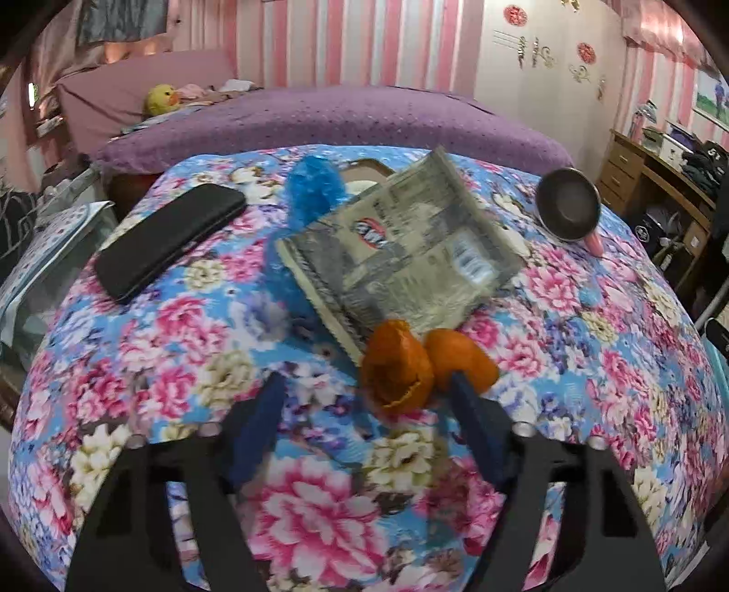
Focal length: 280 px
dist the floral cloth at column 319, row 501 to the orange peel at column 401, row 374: 7 cm
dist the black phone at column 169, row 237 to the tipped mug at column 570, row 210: 40 cm
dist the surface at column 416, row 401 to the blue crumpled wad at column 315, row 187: 13 cm
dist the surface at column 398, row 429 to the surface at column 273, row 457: 6 cm
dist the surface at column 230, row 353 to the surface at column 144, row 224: 17 cm
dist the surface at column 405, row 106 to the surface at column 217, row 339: 102 cm
